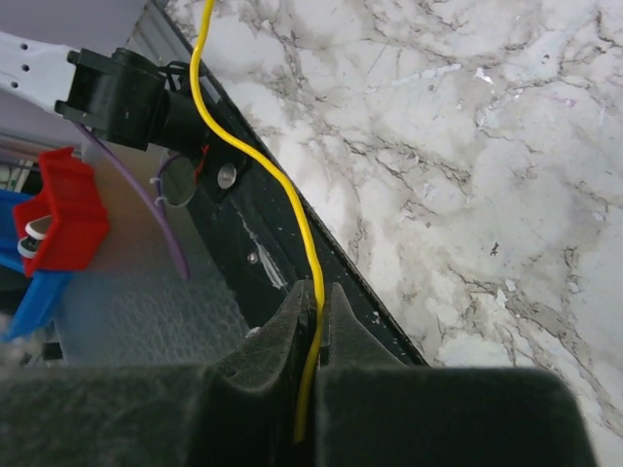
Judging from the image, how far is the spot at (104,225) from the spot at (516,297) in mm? 579
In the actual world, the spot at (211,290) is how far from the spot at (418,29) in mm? 331
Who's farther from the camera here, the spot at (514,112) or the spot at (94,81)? spot at (94,81)
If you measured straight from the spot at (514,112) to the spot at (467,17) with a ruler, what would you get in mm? 90
